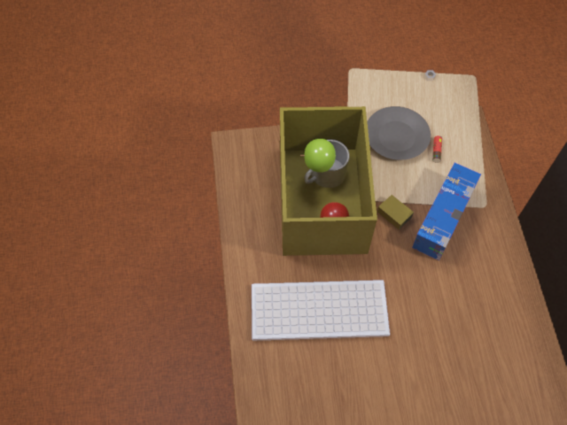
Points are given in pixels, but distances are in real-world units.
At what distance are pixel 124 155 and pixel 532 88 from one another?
1.739 meters

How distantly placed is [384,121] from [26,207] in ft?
5.036

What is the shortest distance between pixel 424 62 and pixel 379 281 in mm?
1703

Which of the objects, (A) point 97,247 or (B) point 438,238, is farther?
(A) point 97,247

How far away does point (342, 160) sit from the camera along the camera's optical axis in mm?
1703

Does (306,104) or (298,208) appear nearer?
(298,208)

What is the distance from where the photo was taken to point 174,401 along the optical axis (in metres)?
2.292

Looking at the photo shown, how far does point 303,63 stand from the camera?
299.6 cm

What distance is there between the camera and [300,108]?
159.7 centimetres

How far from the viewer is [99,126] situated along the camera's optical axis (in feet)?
9.281

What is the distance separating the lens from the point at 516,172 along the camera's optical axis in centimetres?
273.4

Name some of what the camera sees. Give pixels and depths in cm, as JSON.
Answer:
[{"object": "battery", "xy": [437, 149], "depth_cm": 172.4}, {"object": "box", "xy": [446, 211], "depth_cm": 158.1}]

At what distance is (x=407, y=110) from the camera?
1784 mm

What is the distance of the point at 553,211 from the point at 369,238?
93.8cm

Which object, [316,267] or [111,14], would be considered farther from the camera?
[111,14]

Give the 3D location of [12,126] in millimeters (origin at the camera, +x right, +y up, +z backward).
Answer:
(-1114, 355, -2826)

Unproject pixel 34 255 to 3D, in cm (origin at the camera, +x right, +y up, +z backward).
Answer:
(-92.5, -15.9, -254.6)

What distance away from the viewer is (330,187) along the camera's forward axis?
5.533ft
